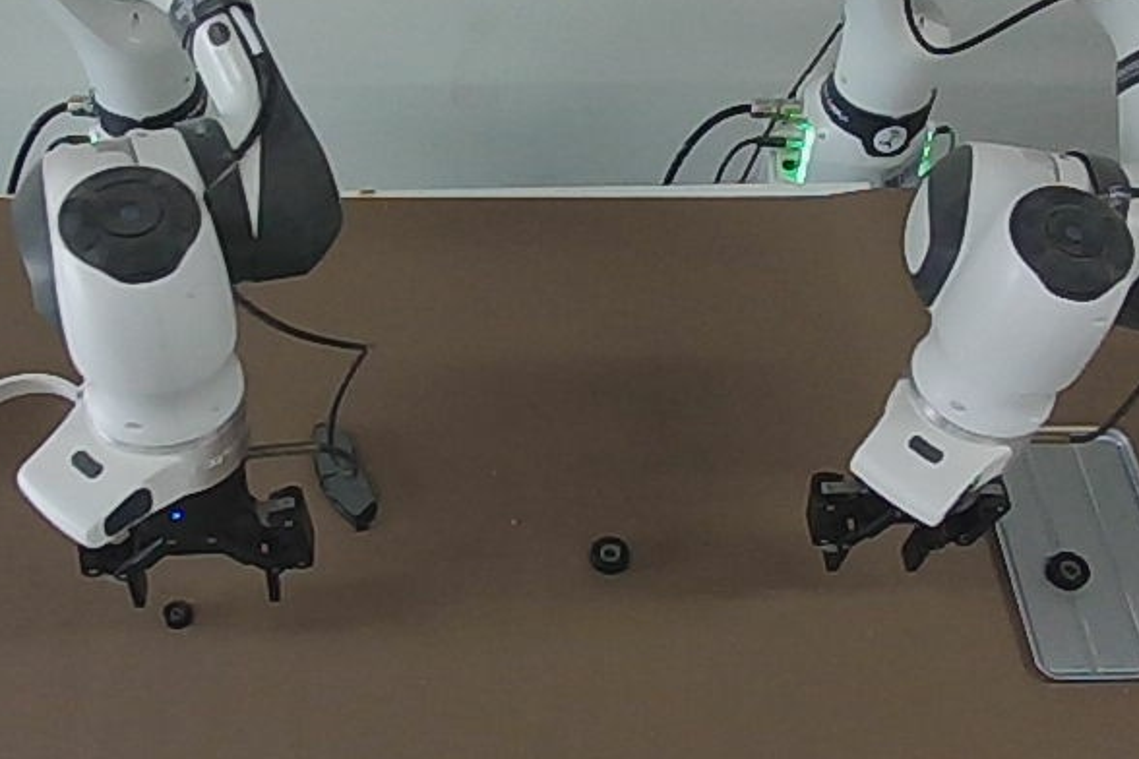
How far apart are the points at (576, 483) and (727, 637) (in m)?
0.187
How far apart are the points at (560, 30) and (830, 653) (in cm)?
121.4
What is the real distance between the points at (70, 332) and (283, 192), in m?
0.144
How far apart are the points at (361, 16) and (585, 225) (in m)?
0.778
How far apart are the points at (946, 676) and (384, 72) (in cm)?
133.8
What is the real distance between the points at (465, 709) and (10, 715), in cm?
34.5
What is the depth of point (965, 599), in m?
0.974
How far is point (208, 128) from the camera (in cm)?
67.2
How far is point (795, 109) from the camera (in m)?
1.428
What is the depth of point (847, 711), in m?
0.918
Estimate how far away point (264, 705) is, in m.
0.911
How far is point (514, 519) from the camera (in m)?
1.013
